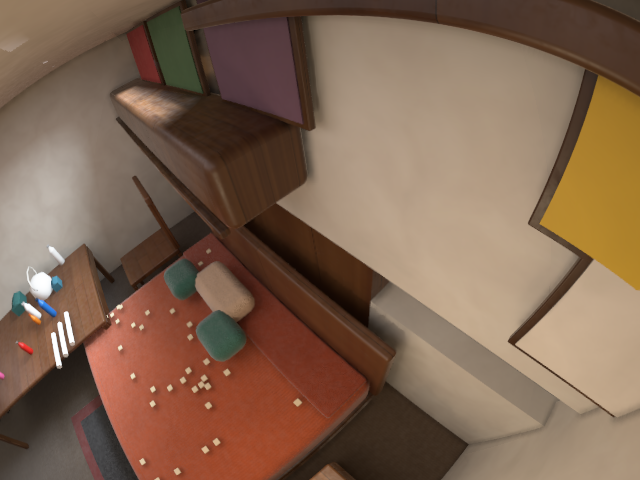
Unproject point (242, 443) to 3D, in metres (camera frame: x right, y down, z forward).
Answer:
(-0.498, 1.308, 1.534)

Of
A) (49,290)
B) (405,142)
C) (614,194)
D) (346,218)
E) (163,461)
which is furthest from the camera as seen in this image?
(49,290)

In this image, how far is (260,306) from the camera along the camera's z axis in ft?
7.211

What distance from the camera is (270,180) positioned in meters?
1.106

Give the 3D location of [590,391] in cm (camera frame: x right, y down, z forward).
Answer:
(85.6, 47.9, 55.8)

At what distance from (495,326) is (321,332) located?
49.26 inches

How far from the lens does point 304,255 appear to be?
6.289ft

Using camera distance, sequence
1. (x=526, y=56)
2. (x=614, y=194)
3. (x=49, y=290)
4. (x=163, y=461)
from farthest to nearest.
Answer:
1. (x=49, y=290)
2. (x=163, y=461)
3. (x=526, y=56)
4. (x=614, y=194)

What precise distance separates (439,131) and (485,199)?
216mm

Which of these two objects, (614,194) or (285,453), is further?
(285,453)

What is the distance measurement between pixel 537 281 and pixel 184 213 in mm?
4245

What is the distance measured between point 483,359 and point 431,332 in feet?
1.056

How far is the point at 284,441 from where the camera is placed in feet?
5.043

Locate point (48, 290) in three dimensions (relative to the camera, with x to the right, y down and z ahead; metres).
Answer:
(-3.076, 0.572, 2.293)

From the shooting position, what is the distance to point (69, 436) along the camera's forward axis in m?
1.892

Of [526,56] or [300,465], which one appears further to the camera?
[300,465]

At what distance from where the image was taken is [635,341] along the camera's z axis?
15.19 inches

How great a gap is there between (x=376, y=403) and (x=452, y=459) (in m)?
0.840

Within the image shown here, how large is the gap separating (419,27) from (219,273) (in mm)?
2105

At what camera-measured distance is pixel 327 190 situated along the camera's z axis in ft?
4.102

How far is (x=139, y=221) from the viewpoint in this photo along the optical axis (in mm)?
3491

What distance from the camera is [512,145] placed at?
1.786 ft

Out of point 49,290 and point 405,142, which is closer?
point 405,142
